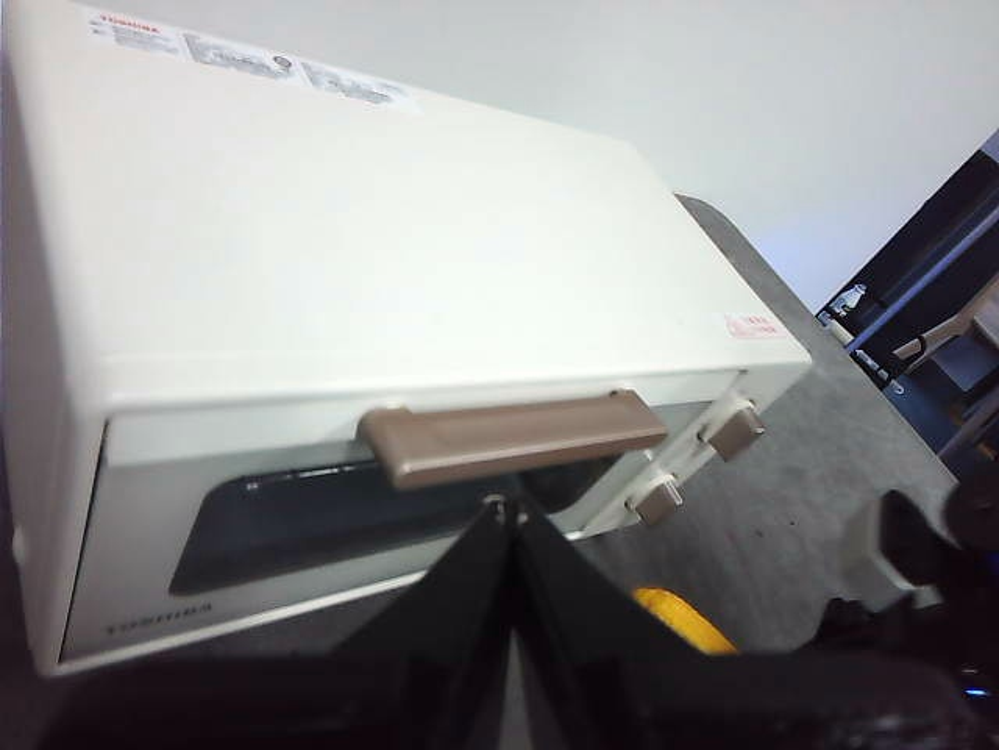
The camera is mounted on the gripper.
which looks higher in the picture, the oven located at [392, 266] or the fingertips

The oven located at [392, 266].

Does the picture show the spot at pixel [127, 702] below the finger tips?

Yes.

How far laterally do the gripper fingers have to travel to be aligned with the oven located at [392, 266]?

Left: 47 millimeters.

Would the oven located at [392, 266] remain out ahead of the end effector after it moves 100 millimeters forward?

Yes.

